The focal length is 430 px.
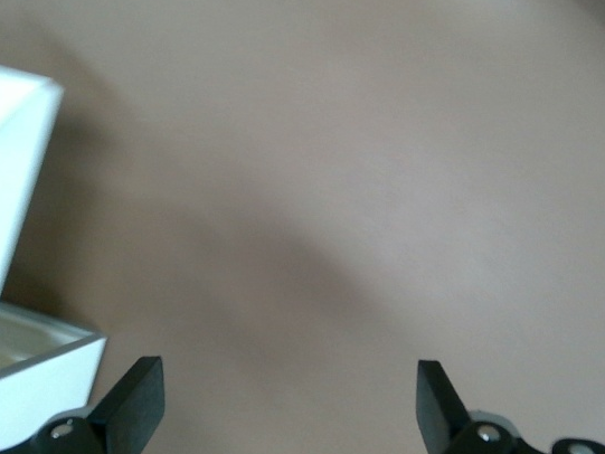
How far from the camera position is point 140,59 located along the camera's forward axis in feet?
1.46

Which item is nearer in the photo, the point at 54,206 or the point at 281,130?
the point at 281,130

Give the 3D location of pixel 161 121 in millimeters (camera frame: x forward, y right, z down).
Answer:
(443, -143, -108)

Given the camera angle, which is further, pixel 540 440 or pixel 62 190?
pixel 62 190

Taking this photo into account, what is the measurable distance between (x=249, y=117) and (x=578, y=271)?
0.34 metres

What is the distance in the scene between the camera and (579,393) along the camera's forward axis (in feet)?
1.27

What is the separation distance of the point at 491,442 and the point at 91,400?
463 mm

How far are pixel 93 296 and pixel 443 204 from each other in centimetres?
36.5

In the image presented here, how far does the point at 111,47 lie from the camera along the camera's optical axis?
17.73 inches

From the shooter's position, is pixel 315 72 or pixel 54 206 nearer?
pixel 315 72

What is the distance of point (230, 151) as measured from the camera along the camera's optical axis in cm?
43.3

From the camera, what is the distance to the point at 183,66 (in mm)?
439

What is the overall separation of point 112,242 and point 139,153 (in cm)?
9.5

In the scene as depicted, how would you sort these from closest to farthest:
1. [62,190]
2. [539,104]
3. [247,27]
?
[539,104]
[247,27]
[62,190]

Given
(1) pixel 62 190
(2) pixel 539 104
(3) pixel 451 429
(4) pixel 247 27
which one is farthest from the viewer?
(1) pixel 62 190

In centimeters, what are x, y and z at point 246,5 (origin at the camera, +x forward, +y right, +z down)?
(42.8, -5.6, -22.3)

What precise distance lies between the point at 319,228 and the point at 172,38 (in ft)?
0.81

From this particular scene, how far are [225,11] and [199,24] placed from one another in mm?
29

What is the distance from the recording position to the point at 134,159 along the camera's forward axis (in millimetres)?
448

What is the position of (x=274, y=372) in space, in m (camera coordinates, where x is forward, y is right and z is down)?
(0.431, -0.027, 0.143)

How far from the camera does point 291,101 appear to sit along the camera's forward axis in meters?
0.42

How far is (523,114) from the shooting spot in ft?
1.28

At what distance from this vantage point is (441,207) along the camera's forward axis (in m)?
0.40
